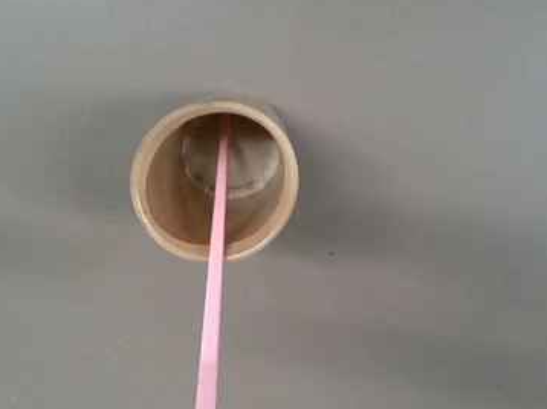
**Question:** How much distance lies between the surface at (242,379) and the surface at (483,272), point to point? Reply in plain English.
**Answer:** Just about 19.8 centimeters.

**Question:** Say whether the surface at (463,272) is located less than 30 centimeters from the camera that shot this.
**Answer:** no

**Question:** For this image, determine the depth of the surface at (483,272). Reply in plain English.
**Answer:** The depth is 43.1 centimeters.

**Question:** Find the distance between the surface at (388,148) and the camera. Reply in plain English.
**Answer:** That's 41.1 centimeters.

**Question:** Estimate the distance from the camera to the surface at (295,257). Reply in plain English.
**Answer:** 42.8 centimeters or so.

